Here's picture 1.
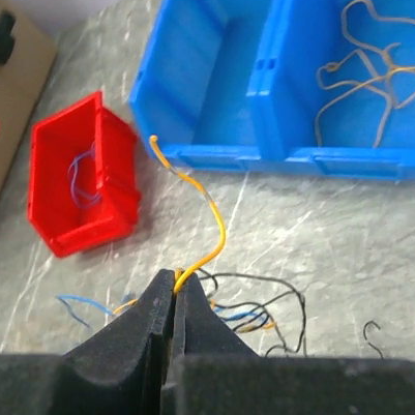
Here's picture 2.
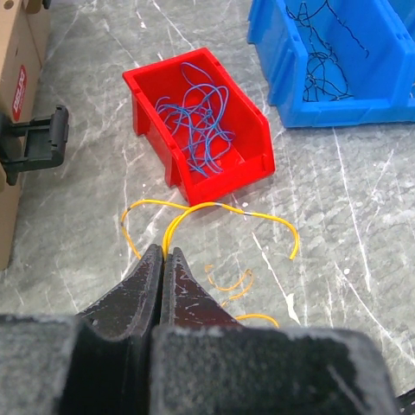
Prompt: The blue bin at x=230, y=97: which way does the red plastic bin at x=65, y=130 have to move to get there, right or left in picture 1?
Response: Right

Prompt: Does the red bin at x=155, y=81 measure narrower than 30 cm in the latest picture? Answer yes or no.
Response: Yes

